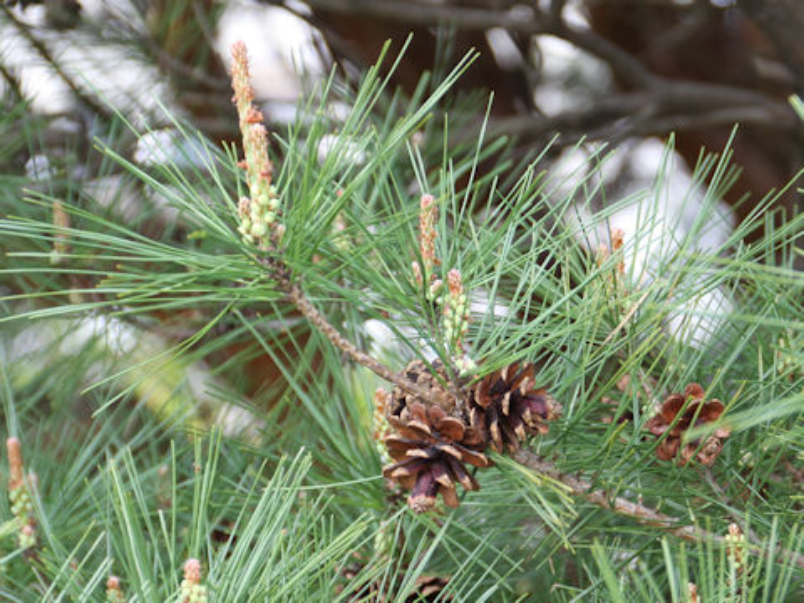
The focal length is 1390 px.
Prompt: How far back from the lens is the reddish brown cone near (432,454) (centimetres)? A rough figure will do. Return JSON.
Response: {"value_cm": 58}

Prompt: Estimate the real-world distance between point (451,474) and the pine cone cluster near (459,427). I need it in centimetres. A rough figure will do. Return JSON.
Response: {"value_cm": 2}

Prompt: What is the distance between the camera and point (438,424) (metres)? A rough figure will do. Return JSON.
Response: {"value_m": 0.58}

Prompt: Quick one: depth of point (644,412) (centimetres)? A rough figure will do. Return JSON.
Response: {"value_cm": 61}

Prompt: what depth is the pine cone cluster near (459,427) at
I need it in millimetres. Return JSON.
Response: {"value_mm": 575}

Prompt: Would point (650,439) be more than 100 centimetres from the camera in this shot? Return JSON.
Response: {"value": false}

